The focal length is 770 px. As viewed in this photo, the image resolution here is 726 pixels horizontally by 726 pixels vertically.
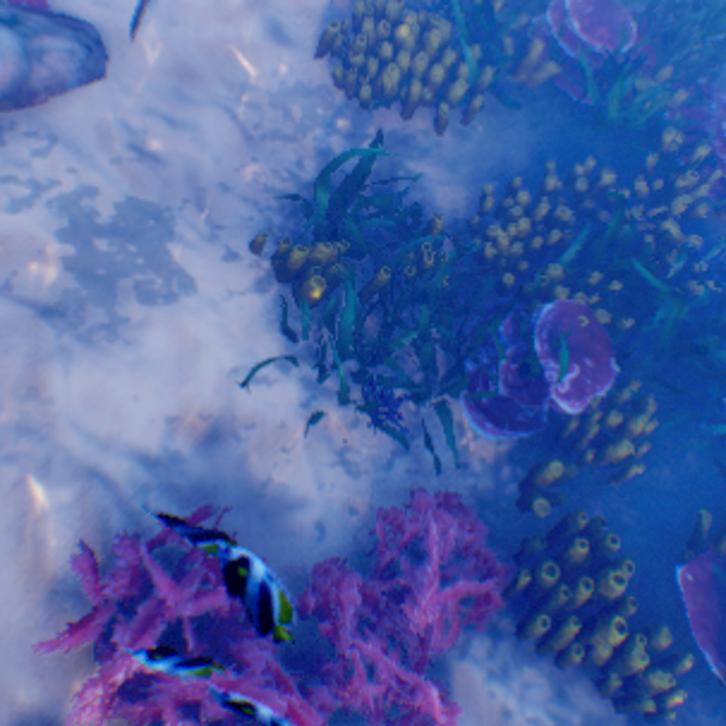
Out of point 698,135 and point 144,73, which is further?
point 698,135

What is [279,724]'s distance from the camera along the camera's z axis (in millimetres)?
2760

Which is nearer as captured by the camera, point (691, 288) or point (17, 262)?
point (17, 262)

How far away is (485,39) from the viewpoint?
875 cm

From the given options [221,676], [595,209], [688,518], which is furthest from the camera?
[595,209]

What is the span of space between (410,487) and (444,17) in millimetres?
5058

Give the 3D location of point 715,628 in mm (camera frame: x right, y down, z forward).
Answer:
(2942, 2147, 6830)

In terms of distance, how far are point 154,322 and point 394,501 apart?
2.56m

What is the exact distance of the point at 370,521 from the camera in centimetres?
672

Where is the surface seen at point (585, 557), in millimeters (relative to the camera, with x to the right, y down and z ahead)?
(1768, 1476, 6402)

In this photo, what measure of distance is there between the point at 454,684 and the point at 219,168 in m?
4.90

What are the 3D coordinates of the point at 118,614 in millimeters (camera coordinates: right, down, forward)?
(-1593, 1581, 5349)

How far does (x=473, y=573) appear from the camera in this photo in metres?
6.86

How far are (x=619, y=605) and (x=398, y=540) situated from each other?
180 cm

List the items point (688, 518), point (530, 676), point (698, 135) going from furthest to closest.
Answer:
point (698, 135)
point (688, 518)
point (530, 676)

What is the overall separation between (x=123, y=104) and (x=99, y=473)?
3415mm

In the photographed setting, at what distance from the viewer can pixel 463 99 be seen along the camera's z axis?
825 cm

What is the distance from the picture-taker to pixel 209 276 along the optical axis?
22.6 ft

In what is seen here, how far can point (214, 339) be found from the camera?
6.70 metres

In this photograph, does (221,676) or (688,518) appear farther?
(688,518)

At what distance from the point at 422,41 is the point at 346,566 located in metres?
5.41

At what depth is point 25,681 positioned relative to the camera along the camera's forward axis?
529cm

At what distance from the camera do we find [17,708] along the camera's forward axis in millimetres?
5233
